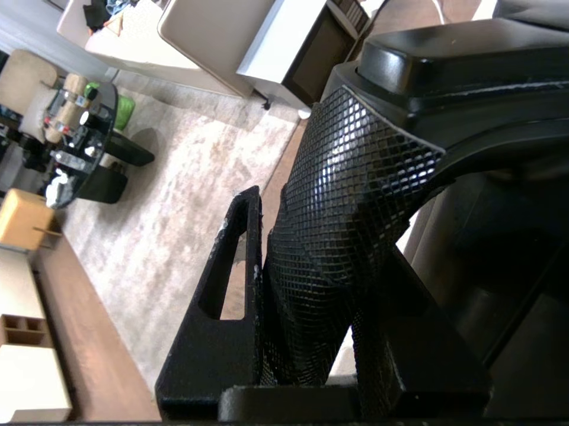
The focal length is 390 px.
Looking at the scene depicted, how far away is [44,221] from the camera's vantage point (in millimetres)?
3239

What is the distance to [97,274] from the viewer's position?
2704 millimetres

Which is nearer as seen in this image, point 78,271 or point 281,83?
point 281,83

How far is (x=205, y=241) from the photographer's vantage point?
6.602 feet

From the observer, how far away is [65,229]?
3.358m

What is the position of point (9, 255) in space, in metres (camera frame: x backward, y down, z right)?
(-3.542, 0.411, -2.673)

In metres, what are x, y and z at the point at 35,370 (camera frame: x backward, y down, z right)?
(-2.395, 1.036, -1.642)

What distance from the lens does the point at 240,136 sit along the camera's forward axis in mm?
2127

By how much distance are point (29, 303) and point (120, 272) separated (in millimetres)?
1165

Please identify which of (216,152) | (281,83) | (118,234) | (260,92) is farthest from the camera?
(118,234)

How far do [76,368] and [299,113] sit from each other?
225.9 centimetres

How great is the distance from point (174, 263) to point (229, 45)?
1.187m

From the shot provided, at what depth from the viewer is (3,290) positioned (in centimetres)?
300.1

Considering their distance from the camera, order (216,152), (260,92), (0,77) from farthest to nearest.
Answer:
(0,77), (216,152), (260,92)

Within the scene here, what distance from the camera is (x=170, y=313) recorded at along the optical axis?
201.1 centimetres

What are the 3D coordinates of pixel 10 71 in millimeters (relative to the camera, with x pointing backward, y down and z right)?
(-3236, -1255, -2418)

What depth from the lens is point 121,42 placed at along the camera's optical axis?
264.3cm

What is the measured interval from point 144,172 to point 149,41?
898 mm

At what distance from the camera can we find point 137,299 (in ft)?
7.406

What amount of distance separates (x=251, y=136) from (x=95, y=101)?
1.365 meters

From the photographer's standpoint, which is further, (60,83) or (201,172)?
(60,83)

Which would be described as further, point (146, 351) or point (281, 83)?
point (146, 351)

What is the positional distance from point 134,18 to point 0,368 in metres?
2.504
